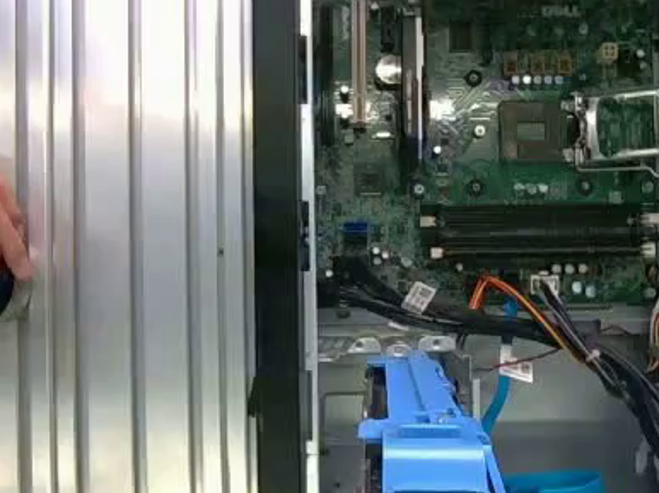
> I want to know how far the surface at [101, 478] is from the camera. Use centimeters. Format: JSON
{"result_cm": 47.8}
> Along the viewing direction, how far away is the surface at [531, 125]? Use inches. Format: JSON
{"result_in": 18.0}
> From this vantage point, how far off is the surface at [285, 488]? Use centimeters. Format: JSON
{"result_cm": 29.6}
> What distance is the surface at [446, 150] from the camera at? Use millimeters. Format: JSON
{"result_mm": 459}
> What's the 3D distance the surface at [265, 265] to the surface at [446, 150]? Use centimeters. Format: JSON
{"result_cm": 20.4}
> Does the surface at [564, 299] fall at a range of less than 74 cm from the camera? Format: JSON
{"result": true}
